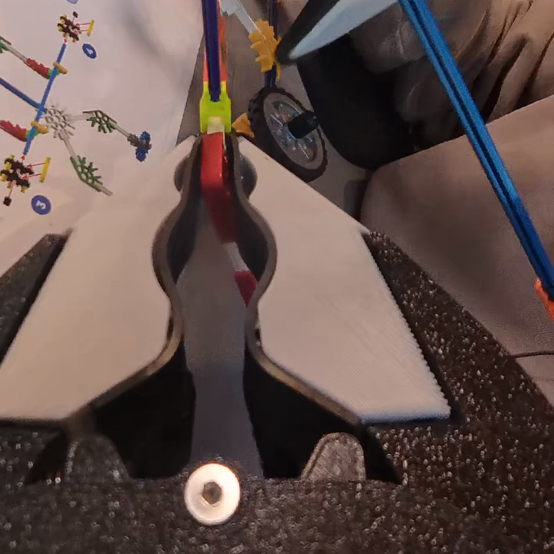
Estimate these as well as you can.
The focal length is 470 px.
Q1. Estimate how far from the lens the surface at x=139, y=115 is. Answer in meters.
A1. approx. 0.192 m

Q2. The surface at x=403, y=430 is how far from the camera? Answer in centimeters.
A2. approx. 7.0 cm

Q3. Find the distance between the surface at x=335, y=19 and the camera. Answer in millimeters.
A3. approx. 141 mm

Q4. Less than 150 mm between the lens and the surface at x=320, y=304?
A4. yes

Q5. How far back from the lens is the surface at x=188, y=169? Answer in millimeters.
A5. approx. 112 mm

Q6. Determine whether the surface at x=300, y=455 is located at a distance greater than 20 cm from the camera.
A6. no

